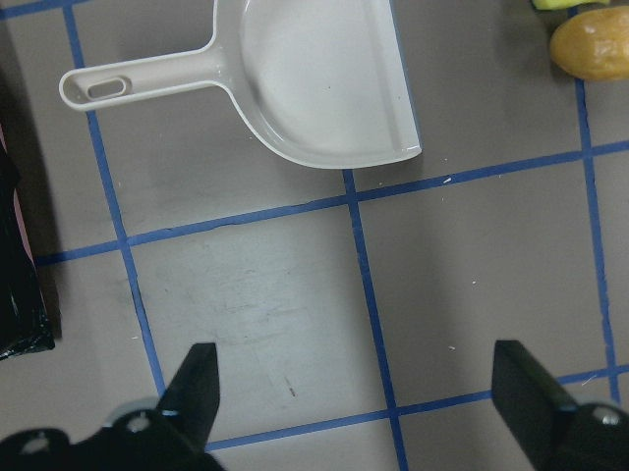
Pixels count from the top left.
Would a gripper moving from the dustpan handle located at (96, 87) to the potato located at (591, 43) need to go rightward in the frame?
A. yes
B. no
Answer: A
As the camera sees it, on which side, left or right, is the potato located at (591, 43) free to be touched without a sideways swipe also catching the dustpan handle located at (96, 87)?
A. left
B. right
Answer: B
